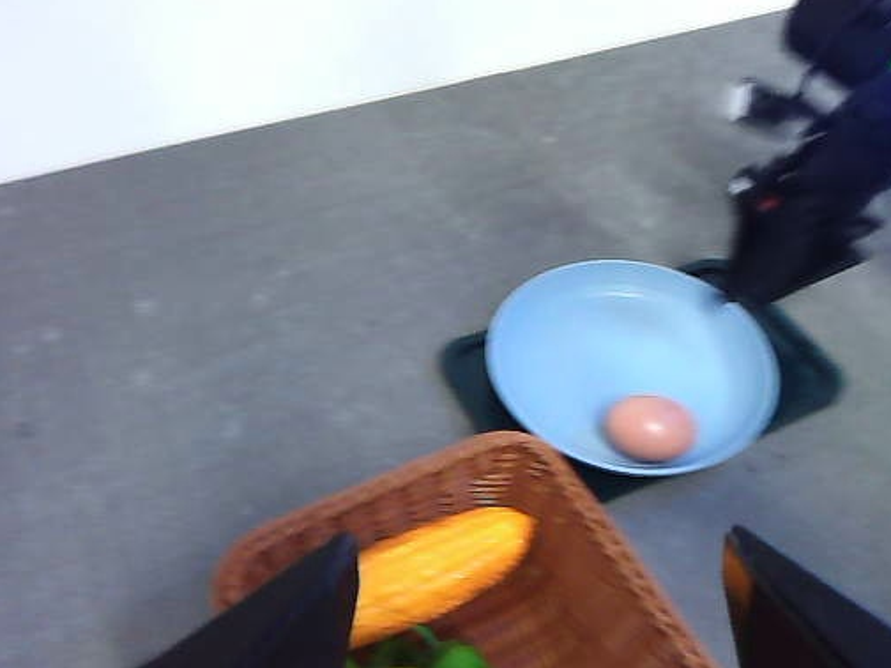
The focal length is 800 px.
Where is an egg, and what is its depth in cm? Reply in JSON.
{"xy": [649, 428], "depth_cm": 52.9}
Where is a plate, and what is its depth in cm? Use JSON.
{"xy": [594, 333], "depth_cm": 62.6}
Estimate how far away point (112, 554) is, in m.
0.477
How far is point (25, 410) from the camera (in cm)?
54.0
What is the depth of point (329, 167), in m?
0.748
